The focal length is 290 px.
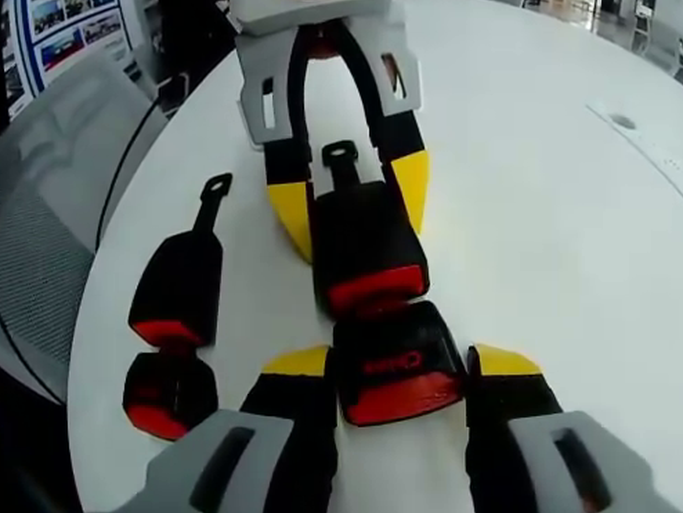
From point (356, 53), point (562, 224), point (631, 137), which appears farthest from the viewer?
point (631, 137)

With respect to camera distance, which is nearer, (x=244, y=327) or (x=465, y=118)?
(x=244, y=327)

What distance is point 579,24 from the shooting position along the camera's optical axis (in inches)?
100.58

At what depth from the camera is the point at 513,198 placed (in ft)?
0.559

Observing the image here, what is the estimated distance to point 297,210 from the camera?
153 mm

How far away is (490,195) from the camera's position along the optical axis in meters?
0.176

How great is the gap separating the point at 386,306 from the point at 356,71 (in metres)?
0.122

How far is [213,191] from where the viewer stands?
0.233 meters

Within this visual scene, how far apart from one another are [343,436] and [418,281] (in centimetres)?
8.0

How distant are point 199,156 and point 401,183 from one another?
0.818 feet

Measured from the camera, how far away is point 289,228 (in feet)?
0.515

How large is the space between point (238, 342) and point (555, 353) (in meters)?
0.165

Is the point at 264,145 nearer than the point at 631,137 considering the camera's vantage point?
Yes

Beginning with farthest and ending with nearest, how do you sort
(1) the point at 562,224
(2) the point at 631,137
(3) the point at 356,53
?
(2) the point at 631,137 → (1) the point at 562,224 → (3) the point at 356,53

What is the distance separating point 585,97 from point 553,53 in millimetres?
219

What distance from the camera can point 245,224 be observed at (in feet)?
0.673

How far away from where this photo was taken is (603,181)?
0.523ft

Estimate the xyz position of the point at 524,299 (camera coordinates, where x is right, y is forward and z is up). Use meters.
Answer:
(0.094, 0.130, -0.025)

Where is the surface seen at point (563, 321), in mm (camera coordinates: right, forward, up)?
(112, 116, -38)

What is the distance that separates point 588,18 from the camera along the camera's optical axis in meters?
2.389

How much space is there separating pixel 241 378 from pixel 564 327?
0.169 metres

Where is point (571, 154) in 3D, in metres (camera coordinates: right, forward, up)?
(0.198, 0.184, 0.085)
